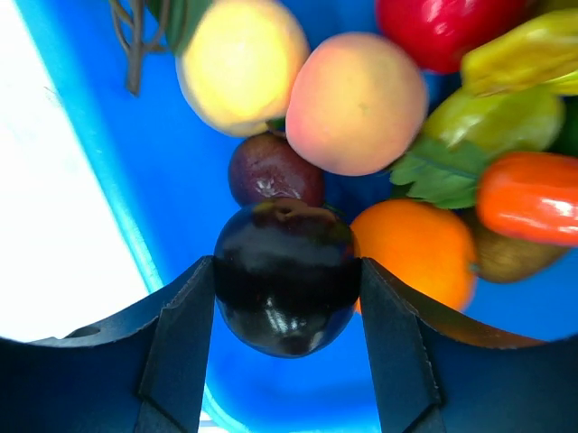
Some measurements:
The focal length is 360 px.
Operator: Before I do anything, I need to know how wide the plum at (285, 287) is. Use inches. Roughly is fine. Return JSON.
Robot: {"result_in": 2}
